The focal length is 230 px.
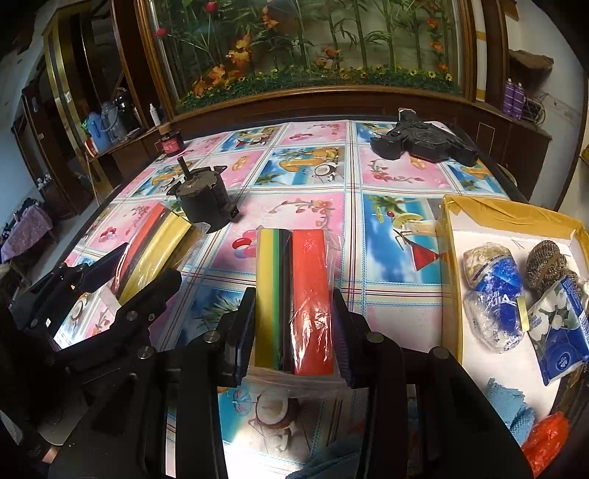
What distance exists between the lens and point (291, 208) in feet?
0.86

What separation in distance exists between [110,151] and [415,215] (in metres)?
1.89

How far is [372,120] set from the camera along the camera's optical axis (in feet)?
1.48

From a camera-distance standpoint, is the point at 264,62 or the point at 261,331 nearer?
the point at 261,331

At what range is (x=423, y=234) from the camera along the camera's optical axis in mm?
204

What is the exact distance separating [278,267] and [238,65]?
4.251ft

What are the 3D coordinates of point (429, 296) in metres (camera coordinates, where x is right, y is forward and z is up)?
(0.113, 0.159, -0.045)

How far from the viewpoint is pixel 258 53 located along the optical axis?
0.90 meters

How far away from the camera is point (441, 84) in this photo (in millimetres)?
775

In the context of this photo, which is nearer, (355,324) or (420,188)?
(355,324)

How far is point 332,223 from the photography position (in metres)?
0.23

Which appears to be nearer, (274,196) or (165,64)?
(274,196)

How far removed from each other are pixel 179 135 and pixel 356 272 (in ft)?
1.82

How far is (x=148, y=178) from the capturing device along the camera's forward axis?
0.44m

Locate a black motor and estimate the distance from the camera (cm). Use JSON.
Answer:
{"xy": [204, 200], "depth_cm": 22.8}

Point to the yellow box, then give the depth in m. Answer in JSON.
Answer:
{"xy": [450, 258], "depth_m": 0.139}

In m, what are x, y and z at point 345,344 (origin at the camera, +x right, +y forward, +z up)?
(0.021, 0.080, -0.040)

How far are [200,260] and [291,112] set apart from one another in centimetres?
108.7

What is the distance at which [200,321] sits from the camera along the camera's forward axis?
177 mm
